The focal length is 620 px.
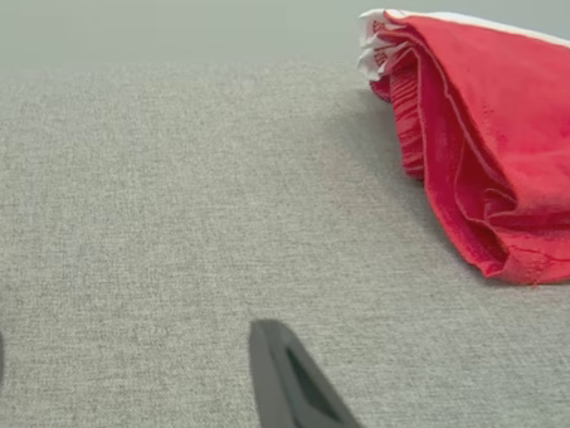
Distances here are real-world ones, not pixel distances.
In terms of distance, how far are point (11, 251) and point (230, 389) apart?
0.329 feet

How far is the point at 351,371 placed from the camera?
20.5cm

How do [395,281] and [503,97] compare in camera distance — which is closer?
[395,281]

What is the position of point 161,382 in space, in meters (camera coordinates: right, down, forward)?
(-0.036, 0.051, 0.186)

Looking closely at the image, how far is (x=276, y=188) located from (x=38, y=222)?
106 millimetres

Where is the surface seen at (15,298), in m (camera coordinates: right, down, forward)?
(-0.092, 0.029, 0.201)

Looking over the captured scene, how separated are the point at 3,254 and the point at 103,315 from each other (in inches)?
2.01

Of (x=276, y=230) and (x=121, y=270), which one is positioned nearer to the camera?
(x=121, y=270)

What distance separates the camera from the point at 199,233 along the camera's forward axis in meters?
0.250

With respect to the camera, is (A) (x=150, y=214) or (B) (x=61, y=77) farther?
(B) (x=61, y=77)

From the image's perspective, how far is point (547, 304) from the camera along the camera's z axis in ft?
0.830

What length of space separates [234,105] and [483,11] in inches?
21.25

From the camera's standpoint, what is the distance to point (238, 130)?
1.083 ft

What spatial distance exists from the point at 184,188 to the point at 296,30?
518 mm

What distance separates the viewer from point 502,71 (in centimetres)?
30.4

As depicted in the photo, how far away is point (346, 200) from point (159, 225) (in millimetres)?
83

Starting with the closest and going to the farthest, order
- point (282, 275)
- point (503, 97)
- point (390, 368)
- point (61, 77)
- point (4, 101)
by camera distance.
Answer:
point (390, 368)
point (282, 275)
point (503, 97)
point (4, 101)
point (61, 77)

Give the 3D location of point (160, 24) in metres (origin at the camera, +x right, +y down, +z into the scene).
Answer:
(-0.136, -0.209, 0.701)

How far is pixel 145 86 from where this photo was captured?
36.7 cm

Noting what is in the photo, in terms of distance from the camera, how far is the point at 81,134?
30.4 centimetres

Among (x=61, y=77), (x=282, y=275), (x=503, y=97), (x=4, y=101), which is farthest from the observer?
(x=61, y=77)

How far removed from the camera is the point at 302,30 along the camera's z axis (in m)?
0.757

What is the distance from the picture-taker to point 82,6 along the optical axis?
662 mm
